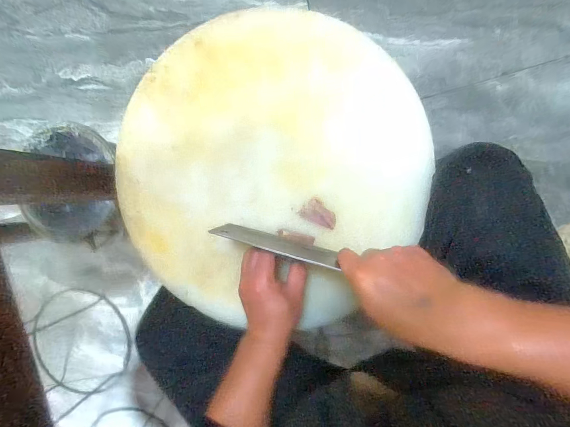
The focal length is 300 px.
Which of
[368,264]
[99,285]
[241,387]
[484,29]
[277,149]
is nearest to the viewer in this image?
[368,264]

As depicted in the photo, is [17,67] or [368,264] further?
[17,67]

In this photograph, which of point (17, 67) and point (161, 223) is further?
point (17, 67)

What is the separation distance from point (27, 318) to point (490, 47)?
1895 millimetres

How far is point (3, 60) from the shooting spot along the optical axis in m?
1.168

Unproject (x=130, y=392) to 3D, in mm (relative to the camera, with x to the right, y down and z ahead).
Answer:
(-641, 740, 1234)

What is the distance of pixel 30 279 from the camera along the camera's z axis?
119.9cm

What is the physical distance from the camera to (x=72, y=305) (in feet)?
3.740

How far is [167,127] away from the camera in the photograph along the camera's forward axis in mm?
481

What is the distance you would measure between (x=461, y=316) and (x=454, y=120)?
827mm

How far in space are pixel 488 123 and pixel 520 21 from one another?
296mm

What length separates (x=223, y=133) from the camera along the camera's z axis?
484 mm

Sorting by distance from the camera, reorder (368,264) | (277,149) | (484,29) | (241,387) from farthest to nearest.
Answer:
(484,29) > (277,149) > (241,387) > (368,264)

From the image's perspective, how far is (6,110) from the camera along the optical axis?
1.191 m

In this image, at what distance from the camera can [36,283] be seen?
1215 mm

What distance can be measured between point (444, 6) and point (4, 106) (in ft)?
5.311

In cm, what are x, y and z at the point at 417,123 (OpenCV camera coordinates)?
(18.9, -12.8, 43.7)

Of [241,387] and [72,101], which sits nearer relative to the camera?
[241,387]

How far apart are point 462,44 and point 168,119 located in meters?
0.885

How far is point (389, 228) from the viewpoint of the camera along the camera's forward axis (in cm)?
44.7

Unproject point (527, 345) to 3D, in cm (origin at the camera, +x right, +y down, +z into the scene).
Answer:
(19.1, 10.4, 24.2)

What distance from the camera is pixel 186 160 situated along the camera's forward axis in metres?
0.483

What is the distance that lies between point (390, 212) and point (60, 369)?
1387 millimetres
